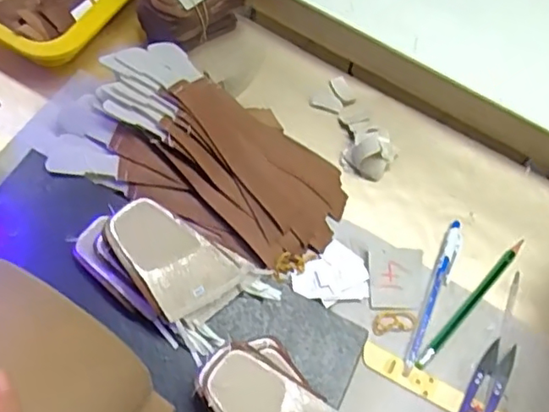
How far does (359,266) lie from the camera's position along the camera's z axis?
46.5 centimetres

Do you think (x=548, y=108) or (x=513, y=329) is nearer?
(x=513, y=329)

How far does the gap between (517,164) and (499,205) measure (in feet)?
0.185

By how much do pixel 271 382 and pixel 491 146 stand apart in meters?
0.319

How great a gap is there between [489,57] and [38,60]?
1.503 feet

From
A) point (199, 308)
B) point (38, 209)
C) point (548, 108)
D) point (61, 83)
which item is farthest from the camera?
point (548, 108)

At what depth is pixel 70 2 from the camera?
50.6 centimetres

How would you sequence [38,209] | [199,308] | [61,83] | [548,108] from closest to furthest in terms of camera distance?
1. [199,308]
2. [38,209]
3. [61,83]
4. [548,108]

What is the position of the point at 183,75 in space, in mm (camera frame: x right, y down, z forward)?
(-76, -108, 477)

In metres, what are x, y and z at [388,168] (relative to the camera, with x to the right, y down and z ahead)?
(0.100, -0.033, 0.511)

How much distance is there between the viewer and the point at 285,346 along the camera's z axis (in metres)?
0.411

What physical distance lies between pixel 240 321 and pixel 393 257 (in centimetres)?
13.8

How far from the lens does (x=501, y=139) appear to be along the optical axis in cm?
54.1

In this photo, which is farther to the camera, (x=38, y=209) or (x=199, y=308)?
(x=38, y=209)

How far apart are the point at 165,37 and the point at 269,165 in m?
0.147

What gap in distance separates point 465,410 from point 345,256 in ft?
0.463

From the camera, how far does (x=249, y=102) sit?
20.55 inches

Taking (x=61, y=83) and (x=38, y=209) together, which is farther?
(x=61, y=83)

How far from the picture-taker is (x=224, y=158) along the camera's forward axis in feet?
1.515

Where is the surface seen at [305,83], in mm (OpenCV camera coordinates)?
(29, -113, 537)

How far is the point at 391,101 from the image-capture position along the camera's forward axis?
543 mm

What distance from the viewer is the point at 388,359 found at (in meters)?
0.436

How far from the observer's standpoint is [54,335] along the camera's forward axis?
286mm
